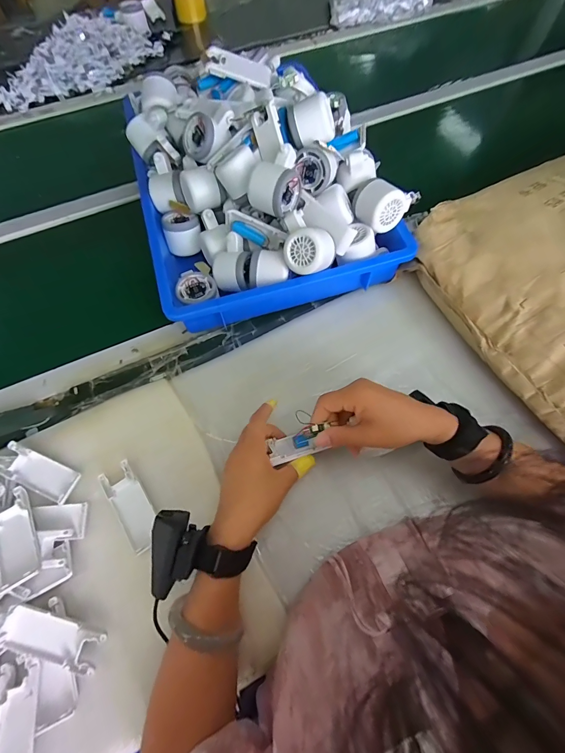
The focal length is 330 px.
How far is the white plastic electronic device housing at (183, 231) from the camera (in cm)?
53.2
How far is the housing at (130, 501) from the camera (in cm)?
39.1
